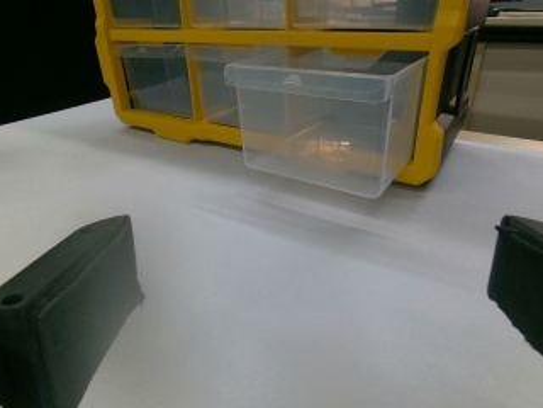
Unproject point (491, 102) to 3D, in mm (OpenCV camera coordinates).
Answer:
(746, -343, 1232)

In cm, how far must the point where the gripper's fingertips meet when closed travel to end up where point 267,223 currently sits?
15.6

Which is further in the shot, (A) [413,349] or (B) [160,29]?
(B) [160,29]

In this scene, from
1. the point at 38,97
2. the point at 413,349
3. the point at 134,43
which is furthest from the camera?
the point at 38,97

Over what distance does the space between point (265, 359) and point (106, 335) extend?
0.106 metres

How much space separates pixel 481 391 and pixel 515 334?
0.041m

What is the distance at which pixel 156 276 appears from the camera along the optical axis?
0.728 ft

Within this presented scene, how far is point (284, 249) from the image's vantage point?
0.785 feet

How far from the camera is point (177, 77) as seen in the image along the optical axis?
0.410 metres

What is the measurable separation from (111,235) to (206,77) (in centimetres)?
34.2

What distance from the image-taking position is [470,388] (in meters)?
0.149

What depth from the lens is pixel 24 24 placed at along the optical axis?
0.795 metres

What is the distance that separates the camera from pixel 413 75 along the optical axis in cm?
23.4

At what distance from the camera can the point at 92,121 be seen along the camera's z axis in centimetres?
52.0

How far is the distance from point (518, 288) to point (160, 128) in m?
0.419

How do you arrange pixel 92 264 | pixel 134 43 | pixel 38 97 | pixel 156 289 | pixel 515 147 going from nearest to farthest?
pixel 92 264 < pixel 156 289 < pixel 515 147 < pixel 134 43 < pixel 38 97

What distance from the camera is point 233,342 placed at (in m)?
0.177

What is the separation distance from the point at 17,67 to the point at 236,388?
3.038ft

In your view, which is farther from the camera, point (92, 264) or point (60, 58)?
point (60, 58)

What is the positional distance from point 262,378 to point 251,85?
179 mm

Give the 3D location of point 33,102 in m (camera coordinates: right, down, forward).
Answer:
(-0.545, -0.231, 0.847)

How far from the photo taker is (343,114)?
8.89 inches

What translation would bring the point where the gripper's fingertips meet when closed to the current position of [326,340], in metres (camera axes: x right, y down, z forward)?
(0.015, 0.058, 0.062)

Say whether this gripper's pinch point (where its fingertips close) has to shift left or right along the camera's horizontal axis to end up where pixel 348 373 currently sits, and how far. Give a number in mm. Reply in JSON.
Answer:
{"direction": "right", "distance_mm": 23}

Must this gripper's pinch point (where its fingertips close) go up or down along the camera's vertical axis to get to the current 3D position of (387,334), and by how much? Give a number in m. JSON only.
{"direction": "down", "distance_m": 0.056}

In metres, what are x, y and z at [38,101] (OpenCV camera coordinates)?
(-0.538, -0.237, 0.853)

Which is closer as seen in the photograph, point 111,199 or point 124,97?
point 111,199
